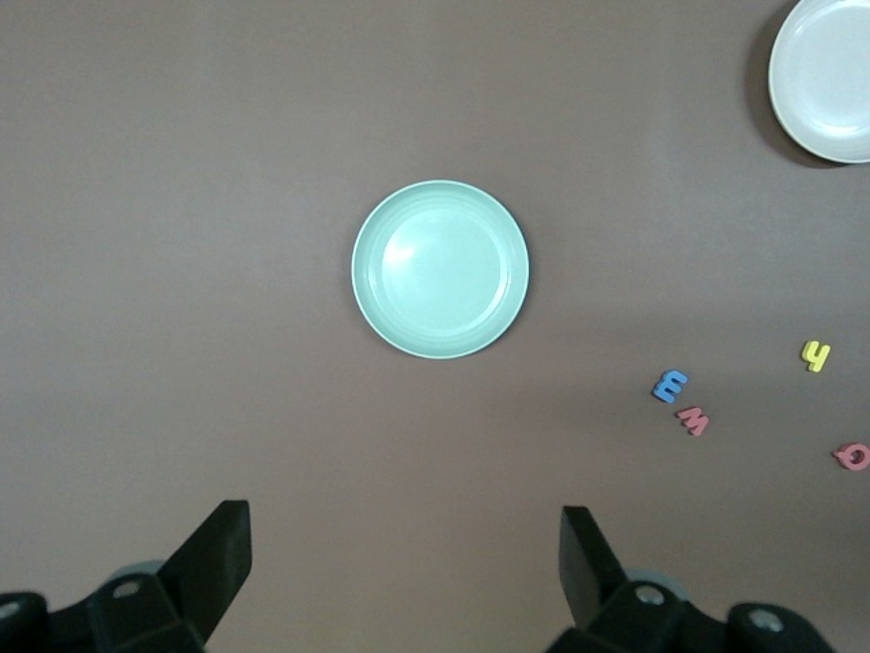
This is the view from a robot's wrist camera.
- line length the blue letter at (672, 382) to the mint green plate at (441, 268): 305 mm.
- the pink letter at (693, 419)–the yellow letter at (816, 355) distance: 160 mm.
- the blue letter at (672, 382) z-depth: 623 mm.
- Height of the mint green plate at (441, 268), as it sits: 21 mm.
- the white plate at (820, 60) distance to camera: 574 mm.
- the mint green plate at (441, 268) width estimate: 198 mm.
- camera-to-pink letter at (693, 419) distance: 629 mm.
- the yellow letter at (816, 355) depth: 616 mm.
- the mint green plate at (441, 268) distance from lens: 611 mm.
